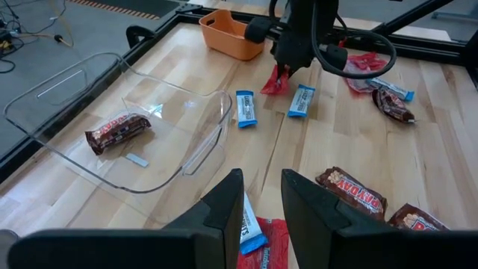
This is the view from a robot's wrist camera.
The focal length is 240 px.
Operator: In the frame, are the jaws right or left of the red wrapper located at (269, 250)?
A: left B: right
Robot: A: left
Operator: Is the blue bar located at (250, 232) within reach for the gripper fingertips if they can only go 40 centimetres in a straight line?
A: No B: Yes
Robot: B: Yes
